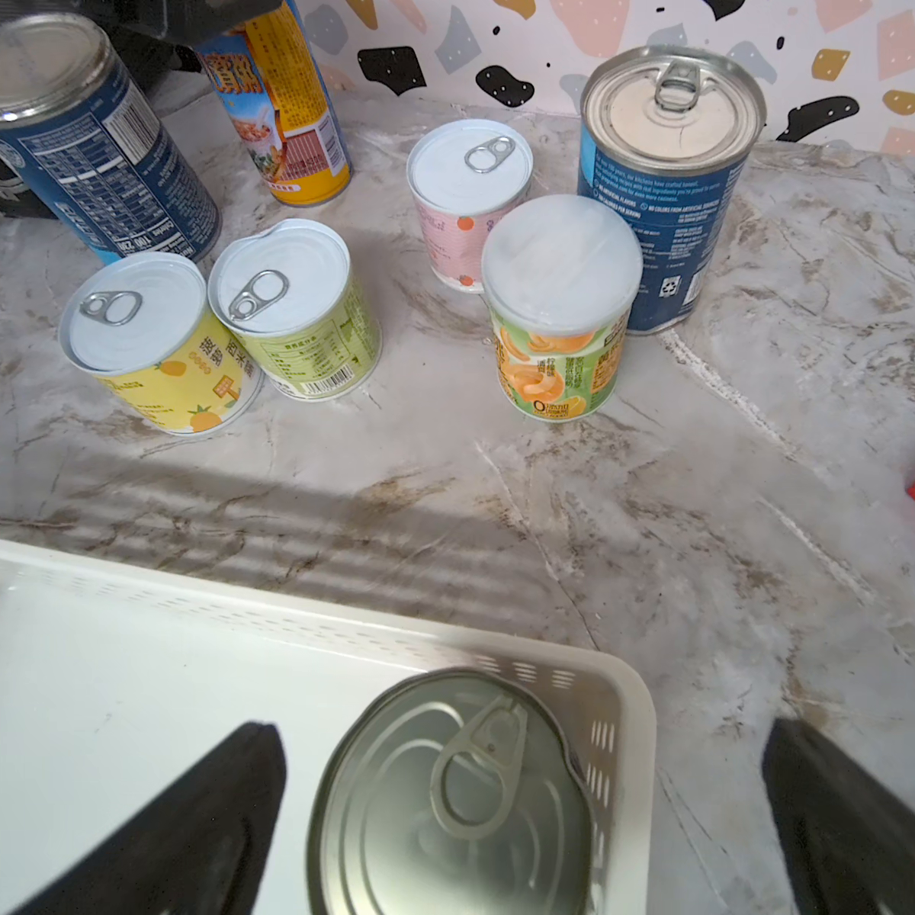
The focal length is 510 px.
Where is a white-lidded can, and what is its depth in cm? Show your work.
Pixel: (286, 296)
Edges: (240, 340), (359, 286)
Size in the image = √((359 - 240)² + (340 - 286)²) = 131 px
Real size ≈ 6.5 cm
Distance = focal length · real size / size in the image = 510 · 6.5 / 131 = 25.3 cm
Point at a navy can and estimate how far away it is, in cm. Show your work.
Pixel: (36, 84)
Edges: (37, 195), (140, 92)
Size in the image = √((140 - 37)² + (195 - 92)²) = 146 px
Real size ≈ 8.1 cm
Distance = focal length · real size / size in the image = 510 · 8.1 / 146 = 28.3 cm
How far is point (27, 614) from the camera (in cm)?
26.2
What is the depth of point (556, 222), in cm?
24.7
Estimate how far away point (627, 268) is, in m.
0.236
